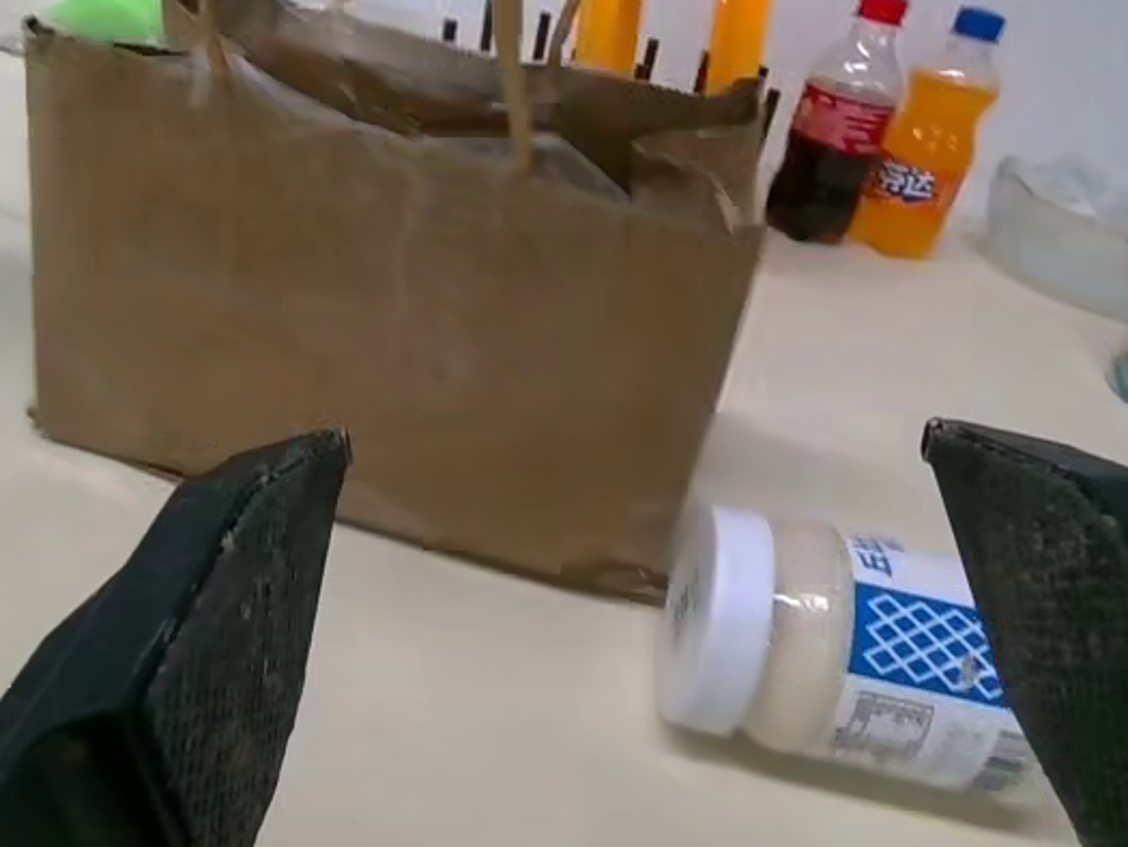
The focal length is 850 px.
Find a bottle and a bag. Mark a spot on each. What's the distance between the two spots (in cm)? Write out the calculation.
Bottle: pixel (912, 190), depth ≈ 54.6 cm
Bag: pixel (291, 237), depth ≈ 22.6 cm
Gap across the image ≈ 31.4 cm
Depth gap = 54.6 − 22.6 = 32.0 cm
Distance = √(gap across the image² + depth gap²) = √(31.4² + 32.0²) = 44.8 cm
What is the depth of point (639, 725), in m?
0.221
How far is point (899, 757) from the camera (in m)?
0.204
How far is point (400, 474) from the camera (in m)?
0.252
